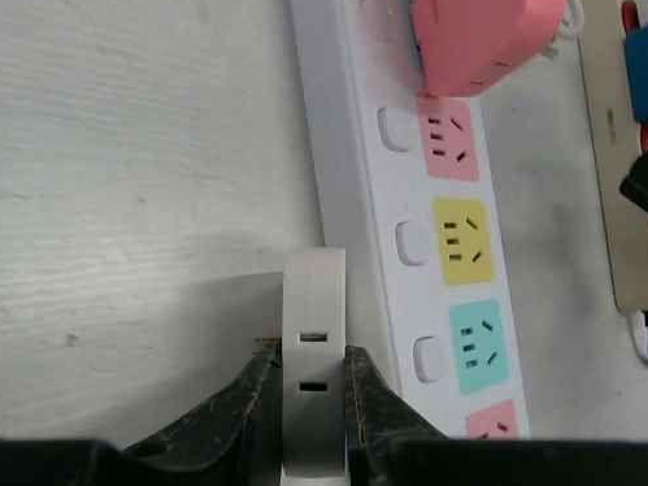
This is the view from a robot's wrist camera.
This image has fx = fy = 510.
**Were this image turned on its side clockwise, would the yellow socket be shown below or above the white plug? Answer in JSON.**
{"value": "below"}

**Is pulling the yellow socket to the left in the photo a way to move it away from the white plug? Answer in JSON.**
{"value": "no"}

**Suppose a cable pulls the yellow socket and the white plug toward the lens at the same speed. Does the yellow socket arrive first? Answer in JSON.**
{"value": "no"}

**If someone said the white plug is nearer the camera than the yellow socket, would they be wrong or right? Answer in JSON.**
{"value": "right"}

